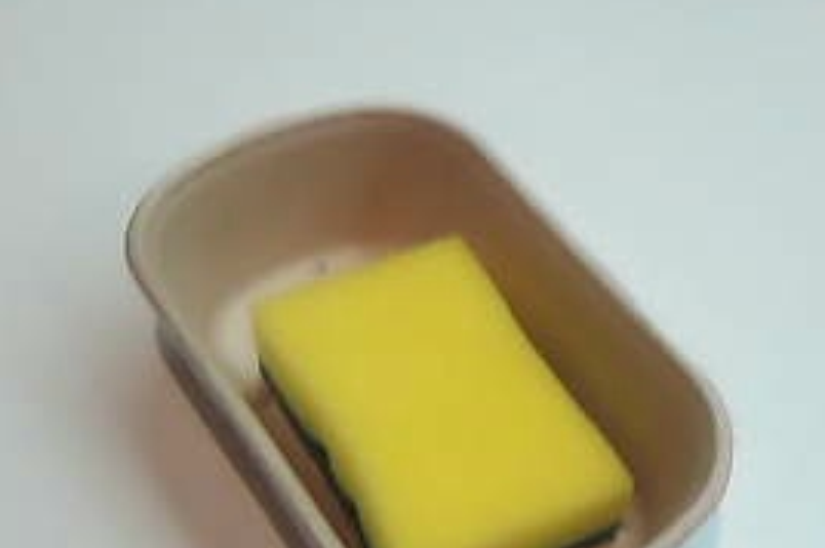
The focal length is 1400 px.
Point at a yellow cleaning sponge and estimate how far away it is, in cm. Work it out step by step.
Pixel: (466, 457)
Endpoints: (334, 472), (539, 358)
Size in the image = √((539 − 334)² + (472 − 358)²) = 235 px
Real size ≈ 6.6 cm
Distance = focal length × real size / size in the image = 1400 × 6.6 / 235 = 39.3 cm
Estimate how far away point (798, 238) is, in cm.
47.7
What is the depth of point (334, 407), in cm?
38.1
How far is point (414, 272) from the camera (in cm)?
41.9
